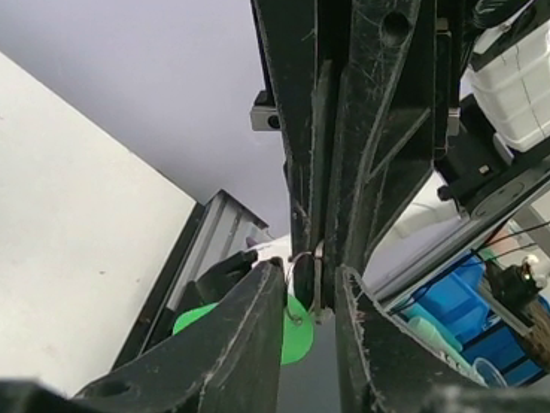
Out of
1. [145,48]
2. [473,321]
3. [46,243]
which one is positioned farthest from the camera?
[473,321]

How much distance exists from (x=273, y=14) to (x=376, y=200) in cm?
6.6

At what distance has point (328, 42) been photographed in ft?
0.570

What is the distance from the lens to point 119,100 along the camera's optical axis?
830mm

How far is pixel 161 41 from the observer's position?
2.556 feet

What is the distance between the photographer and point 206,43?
2.535 ft

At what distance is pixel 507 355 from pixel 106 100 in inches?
68.12

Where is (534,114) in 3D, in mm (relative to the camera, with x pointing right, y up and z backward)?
(204, 73, -444)

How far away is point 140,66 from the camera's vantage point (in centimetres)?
80.1

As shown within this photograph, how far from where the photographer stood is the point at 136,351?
0.610 meters

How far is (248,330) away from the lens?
0.099 metres

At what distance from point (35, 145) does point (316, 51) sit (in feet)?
1.986

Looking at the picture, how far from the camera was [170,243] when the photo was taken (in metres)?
0.750

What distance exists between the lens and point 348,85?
16.4 cm

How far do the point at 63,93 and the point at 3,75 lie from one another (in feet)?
0.330

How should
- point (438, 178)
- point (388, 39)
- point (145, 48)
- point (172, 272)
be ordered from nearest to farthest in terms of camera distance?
point (388, 39) < point (438, 178) < point (172, 272) < point (145, 48)

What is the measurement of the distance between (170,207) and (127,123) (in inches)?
5.80

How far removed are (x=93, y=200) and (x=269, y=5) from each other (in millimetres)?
579

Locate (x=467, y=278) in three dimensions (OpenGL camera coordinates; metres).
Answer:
(0.385, -0.143, -1.144)

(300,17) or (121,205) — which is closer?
(300,17)

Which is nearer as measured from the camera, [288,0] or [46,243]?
[288,0]

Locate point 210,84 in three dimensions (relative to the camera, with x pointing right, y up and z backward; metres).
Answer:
(-0.085, 0.164, -0.800)

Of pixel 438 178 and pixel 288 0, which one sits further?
pixel 438 178
